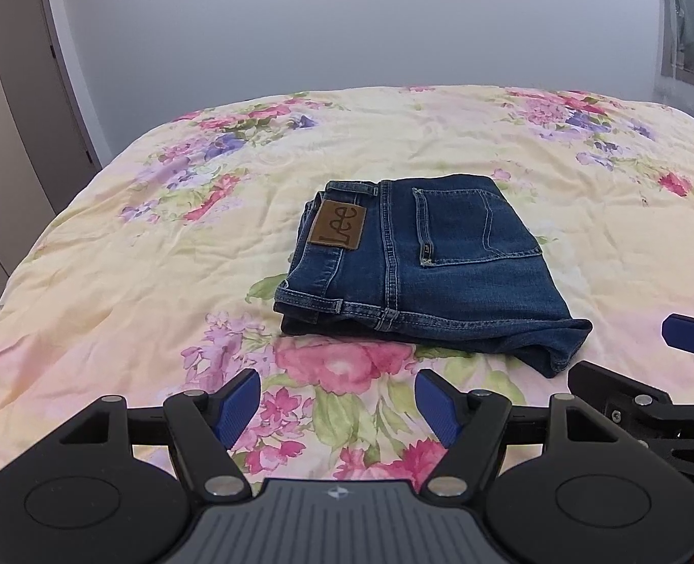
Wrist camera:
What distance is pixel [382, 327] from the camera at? 0.306 meters.
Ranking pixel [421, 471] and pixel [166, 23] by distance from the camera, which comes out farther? Pixel [166, 23].
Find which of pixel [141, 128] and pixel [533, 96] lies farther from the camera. Pixel [141, 128].
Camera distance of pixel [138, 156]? 0.725 meters.
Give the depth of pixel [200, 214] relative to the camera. 0.513 meters.
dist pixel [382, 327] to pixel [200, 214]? 0.344 meters.
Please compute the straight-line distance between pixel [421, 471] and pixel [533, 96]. 0.932 meters.
